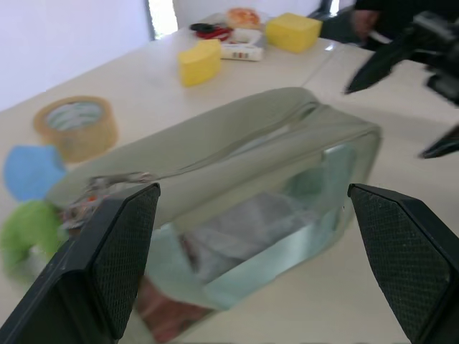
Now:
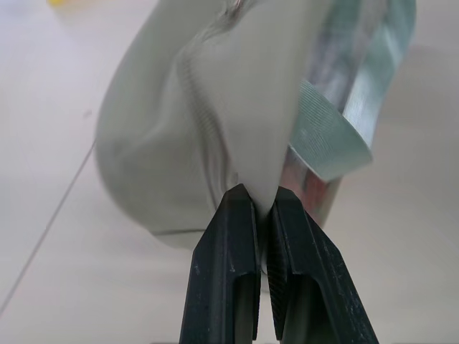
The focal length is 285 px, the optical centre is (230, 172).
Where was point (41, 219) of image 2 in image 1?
hidden
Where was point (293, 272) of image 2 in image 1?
on the gripper
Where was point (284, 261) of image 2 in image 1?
on the gripper
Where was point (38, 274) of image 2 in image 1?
hidden
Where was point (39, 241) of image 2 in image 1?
hidden
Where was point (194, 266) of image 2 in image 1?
on the gripper
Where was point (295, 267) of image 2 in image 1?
on the gripper
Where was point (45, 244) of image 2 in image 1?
hidden
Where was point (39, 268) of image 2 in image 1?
hidden
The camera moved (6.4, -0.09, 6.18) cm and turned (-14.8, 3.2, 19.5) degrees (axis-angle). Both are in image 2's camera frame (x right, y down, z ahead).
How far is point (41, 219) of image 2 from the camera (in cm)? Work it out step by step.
Match in image 1: hidden, so can't triangulate
Estimated depth ≈ 25.4 cm
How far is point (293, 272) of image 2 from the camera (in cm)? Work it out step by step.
Match in image 1: it moves with the camera, so can't triangulate
Estimated depth ≈ 6.0 cm
